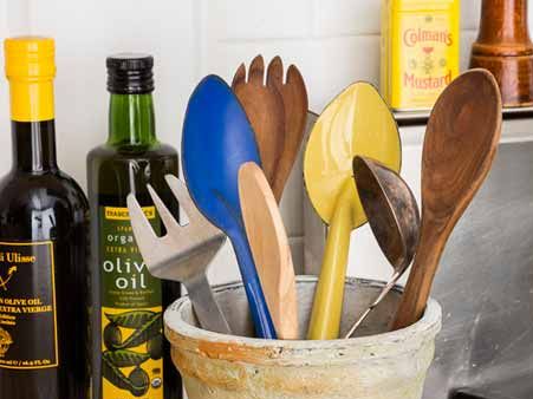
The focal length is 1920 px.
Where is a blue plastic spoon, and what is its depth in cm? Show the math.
Position in the image: (220, 177)
Endpoints: (203, 78), (258, 335)
Size in the image = √((258 - 203)² + (335 - 78)²) = 263 px
Actual size ≈ 15.6 cm
Distance from the camera = focal length × actual size / size in the image = 1920 × 15.6 / 263 = 113.9 cm
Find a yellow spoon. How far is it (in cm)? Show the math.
Position in the image: (339, 188)
Endpoints: (318, 339), (361, 82)
Size in the image = √((361 - 318)² + (339 - 82)²) = 261 px
Actual size ≈ 16.4 cm
Distance from the camera = focal length × actual size / size in the image = 1920 × 16.4 / 261 = 120.6 cm
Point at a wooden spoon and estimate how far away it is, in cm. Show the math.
Position in the image: (452, 174)
Endpoints: (402, 327), (482, 70)
Size in the image = √((482 - 402)² + (327 - 70)²) = 269 px
Actual size ≈ 15.8 cm
Distance from the camera = focal length × actual size / size in the image = 1920 × 15.8 / 269 = 112.8 cm
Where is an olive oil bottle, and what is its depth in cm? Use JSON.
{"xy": [129, 280], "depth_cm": 127.3}
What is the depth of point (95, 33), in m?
1.377
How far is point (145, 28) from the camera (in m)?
1.395
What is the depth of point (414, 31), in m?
1.425
